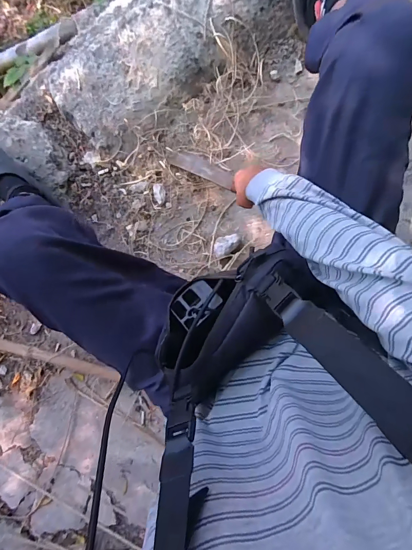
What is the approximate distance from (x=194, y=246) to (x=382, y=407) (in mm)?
737

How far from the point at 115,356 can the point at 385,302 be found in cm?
37.3

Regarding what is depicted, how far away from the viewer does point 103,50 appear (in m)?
0.851

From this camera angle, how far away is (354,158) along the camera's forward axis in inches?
17.43

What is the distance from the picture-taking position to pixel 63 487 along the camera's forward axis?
3.357 ft

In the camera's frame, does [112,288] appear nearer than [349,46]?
No

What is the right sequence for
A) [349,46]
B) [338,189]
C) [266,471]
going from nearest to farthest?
[266,471] → [349,46] → [338,189]

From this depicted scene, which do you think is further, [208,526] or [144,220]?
[144,220]

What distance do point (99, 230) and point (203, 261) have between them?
1.067 ft

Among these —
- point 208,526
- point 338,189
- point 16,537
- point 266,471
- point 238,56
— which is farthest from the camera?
point 16,537

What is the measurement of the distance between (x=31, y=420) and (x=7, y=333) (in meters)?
0.278

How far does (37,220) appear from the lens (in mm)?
469

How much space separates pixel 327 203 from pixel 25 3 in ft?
5.433

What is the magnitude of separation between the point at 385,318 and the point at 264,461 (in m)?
0.189

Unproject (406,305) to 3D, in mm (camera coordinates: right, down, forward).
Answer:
(178, 27, 305)

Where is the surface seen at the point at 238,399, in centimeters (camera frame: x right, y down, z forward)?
(4.3, 16.7, 46.2)

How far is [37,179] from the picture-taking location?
903 mm

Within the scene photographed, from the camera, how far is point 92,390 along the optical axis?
101.7cm

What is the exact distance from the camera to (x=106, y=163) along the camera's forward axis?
939mm

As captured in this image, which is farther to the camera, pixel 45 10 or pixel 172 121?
pixel 45 10

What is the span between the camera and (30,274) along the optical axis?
0.457 m

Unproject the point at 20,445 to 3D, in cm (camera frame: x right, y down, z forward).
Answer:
(-57.8, 53.1, 107.3)

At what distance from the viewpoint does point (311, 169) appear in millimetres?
508
